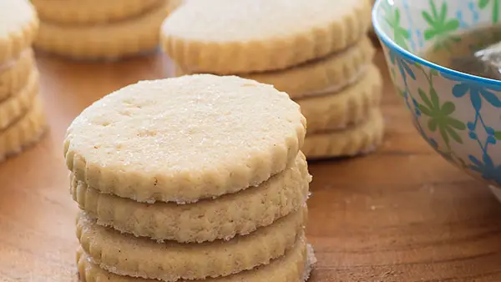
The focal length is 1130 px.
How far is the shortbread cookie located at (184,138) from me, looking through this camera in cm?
29.9 cm
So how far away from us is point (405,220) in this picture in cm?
34.8 cm
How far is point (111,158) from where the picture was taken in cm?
29.1 cm
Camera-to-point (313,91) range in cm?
37.1 cm
